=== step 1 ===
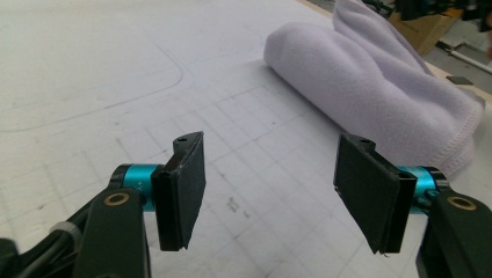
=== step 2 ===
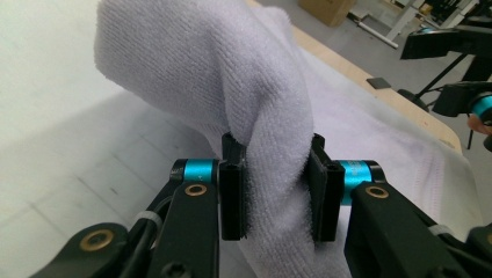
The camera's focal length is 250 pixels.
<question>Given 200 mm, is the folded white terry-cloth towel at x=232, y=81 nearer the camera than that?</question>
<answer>yes</answer>
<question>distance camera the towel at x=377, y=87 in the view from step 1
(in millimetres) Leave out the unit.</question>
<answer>189</answer>
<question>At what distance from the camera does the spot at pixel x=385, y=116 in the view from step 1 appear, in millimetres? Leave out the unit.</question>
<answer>184</answer>
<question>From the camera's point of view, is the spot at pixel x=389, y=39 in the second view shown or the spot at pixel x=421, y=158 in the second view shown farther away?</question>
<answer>spot at pixel x=389, y=39 in the second view shown</answer>
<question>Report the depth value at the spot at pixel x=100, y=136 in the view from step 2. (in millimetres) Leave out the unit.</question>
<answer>139</answer>
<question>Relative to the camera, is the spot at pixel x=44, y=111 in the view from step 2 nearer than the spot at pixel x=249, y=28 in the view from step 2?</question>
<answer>no</answer>
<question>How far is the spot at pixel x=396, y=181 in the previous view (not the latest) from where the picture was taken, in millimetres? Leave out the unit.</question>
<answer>69</answer>
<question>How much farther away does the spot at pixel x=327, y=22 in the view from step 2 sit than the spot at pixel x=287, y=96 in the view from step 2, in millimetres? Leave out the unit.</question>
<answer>2293</answer>
